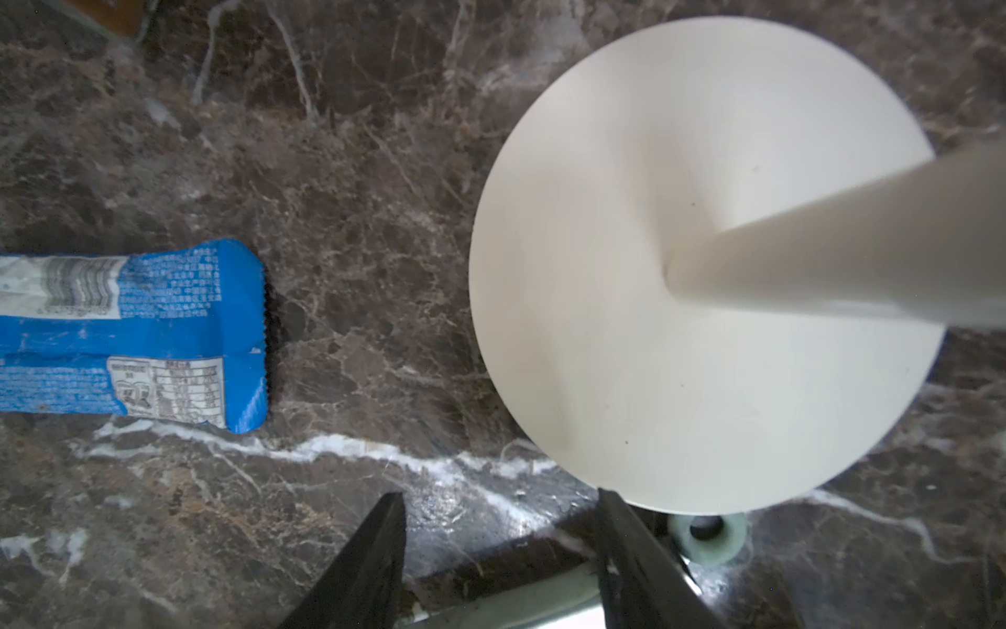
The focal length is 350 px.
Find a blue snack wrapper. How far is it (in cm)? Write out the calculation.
Pixel: (163, 337)
Opposite edges: (133, 256), (133, 415)
Apparent size = 415 - 256 = 159 px
Actual size ≈ 5.4 cm
Depth = focal length * actual size / apparent size = 350 * 5.4 / 159 = 11.9 cm
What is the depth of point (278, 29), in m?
0.120
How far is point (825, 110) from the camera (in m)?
0.101
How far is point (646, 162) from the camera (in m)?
0.107
